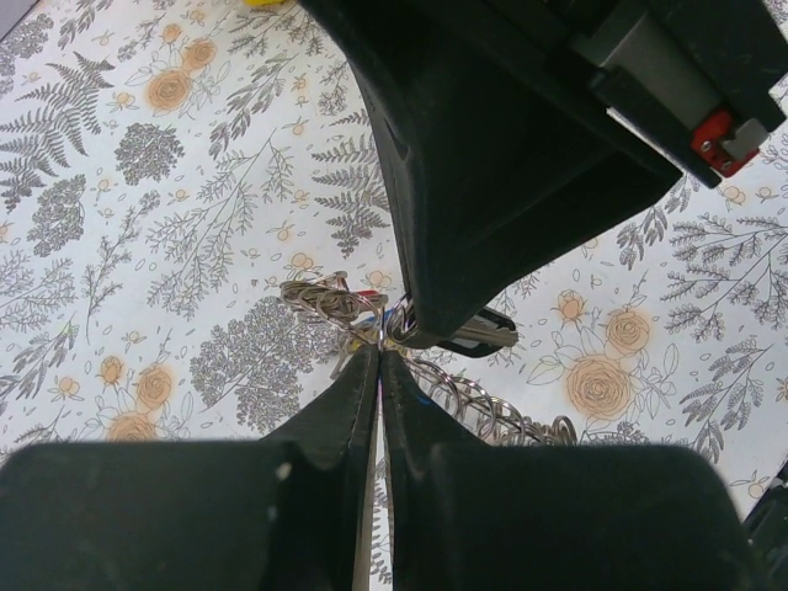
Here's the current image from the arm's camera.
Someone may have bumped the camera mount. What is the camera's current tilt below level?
75°.

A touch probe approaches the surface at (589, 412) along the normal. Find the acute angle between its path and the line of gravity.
0°.

